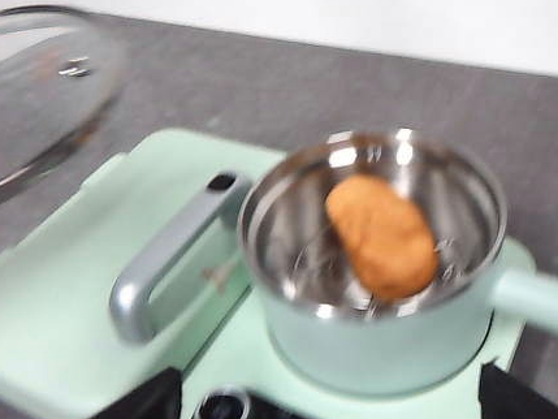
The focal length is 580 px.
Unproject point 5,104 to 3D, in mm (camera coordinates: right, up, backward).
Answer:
(-356, 136, -817)

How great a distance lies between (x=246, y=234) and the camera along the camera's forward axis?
34.7 centimetres

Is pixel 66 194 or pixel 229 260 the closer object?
pixel 229 260

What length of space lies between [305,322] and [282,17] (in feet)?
1.967

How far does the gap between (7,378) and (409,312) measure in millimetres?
254

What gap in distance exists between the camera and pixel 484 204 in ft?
1.084

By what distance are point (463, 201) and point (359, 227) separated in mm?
66

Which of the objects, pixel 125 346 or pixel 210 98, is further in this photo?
pixel 210 98

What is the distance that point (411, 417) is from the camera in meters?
0.335

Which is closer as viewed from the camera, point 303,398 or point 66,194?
point 303,398

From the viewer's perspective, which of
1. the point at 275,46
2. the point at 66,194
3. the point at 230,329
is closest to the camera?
the point at 230,329

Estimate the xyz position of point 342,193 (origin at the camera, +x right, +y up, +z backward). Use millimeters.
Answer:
(40, 10, -366)

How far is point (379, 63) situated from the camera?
744mm

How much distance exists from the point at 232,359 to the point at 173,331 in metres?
0.044

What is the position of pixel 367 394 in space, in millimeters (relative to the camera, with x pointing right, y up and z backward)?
(53, -112, -345)

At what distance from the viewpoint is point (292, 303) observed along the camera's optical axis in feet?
1.021

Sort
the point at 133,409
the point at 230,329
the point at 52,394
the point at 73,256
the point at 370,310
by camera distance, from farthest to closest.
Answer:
the point at 73,256 → the point at 230,329 → the point at 52,394 → the point at 370,310 → the point at 133,409

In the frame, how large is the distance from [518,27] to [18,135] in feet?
1.974

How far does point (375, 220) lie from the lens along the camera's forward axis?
1.117ft

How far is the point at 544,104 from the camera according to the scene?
62.2 cm

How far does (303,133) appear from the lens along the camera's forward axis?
65.9 centimetres

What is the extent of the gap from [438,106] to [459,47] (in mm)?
105

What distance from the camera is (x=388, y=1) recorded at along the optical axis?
2.365 feet
